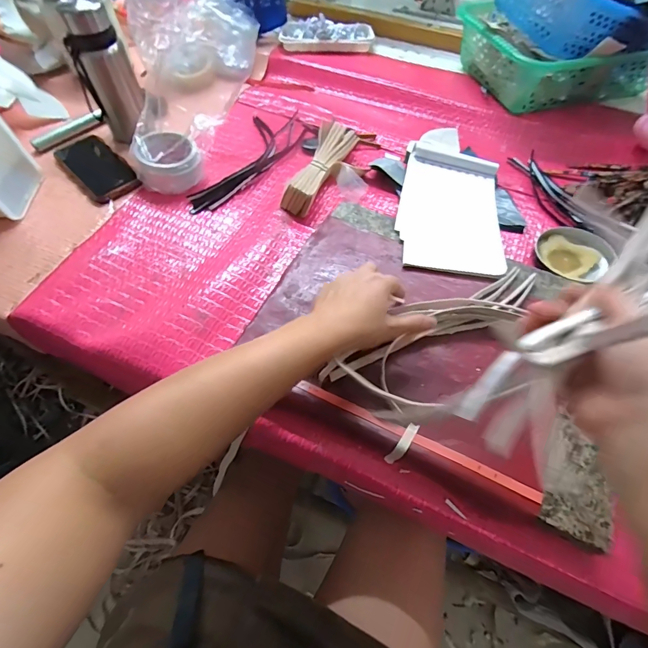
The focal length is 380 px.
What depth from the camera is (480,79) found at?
0.714 meters

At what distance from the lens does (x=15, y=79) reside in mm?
618

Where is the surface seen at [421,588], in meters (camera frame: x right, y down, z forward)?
(0.112, 0.304, 0.432)

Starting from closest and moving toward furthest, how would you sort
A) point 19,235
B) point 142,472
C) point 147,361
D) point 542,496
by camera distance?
point 142,472 < point 542,496 < point 147,361 < point 19,235

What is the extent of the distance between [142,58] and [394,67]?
1.568 feet

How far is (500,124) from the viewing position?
0.680 metres

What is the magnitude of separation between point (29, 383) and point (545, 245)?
130.6 cm

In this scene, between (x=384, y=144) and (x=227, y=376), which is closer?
(x=227, y=376)

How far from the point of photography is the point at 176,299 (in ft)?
1.581

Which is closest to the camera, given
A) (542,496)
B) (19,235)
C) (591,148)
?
(542,496)

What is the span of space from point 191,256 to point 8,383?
3.555 ft

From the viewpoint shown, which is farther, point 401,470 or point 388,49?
point 388,49

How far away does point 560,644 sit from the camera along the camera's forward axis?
0.896 m

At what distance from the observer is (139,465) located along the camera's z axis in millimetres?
238

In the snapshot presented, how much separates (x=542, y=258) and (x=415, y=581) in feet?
1.477

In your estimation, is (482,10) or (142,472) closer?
(142,472)

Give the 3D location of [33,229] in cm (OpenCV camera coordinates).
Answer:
(-41.8, -13.6, 54.3)

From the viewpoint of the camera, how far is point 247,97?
2.365 ft

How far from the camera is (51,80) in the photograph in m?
0.734

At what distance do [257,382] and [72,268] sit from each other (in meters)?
0.377

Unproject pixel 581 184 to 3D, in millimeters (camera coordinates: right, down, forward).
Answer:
(407, -221, 595)

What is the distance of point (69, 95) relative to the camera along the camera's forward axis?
78.9 cm

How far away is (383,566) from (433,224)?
1.439 feet
